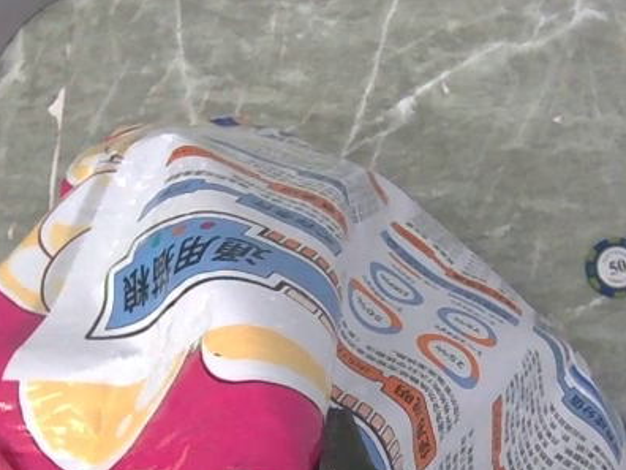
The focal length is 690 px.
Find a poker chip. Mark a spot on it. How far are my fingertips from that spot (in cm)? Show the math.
Where the fingertips would meet: at (322, 421), depth ≈ 14.9 cm
Poker chip: at (618, 263), depth ≈ 44.9 cm
Ahead = object depth − fingertip depth = 44.9 − 14.9 = 30.0 cm
Right of the fingertips ≈ 18.3 cm
Down from the fingertips ≈ -6.6 cm
Distance = √(ahead² + right² + down²) = √(30.0² + 18.3² + (-6.6)²) = 35.8 cm
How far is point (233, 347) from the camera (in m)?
0.144
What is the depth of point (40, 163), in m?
0.459
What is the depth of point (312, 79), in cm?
46.0
